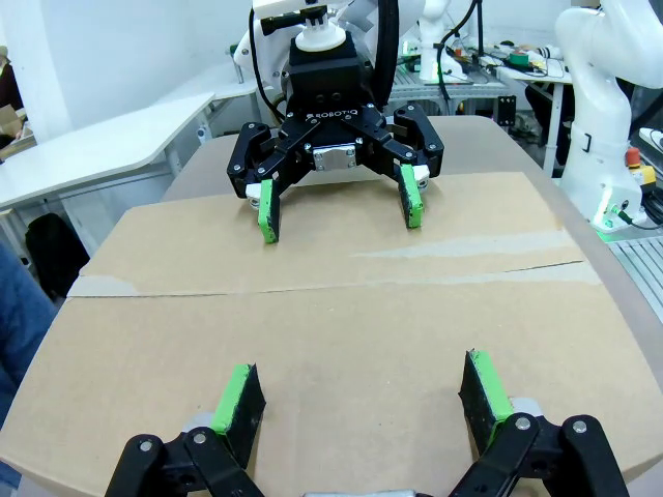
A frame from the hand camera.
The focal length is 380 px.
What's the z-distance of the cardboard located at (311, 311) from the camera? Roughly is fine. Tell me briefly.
I'd say 19 cm.
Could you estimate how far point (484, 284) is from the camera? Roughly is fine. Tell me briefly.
Approximately 19 cm.
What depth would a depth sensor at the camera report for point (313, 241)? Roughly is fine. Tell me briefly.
That's 24 cm.
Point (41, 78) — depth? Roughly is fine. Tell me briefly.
It's about 117 cm away.
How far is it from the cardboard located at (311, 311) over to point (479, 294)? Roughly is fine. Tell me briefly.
roughly 9 cm
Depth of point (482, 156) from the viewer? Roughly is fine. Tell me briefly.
It's about 54 cm away.
